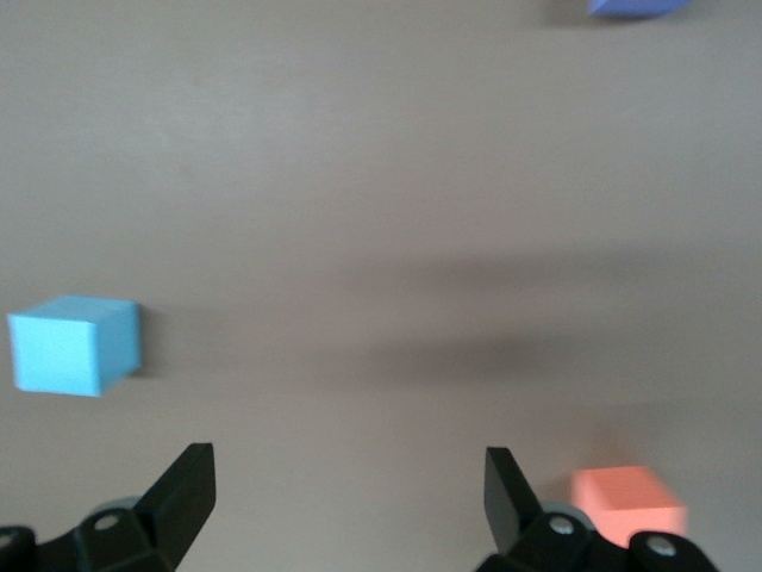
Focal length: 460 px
Relative to the gripper, is the blue block @ (75, 344) on the left? Reply YES or NO. YES
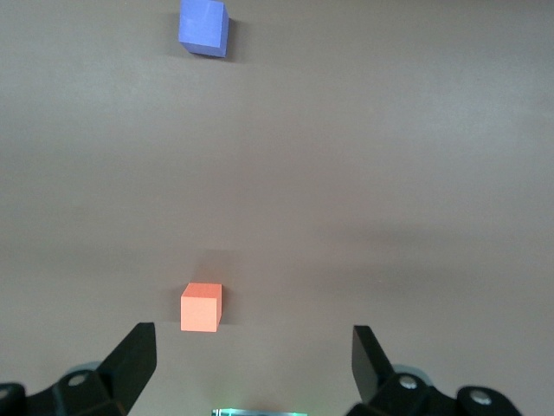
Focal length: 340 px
Relative to the gripper, is the orange block on the left? Reply YES or NO. YES
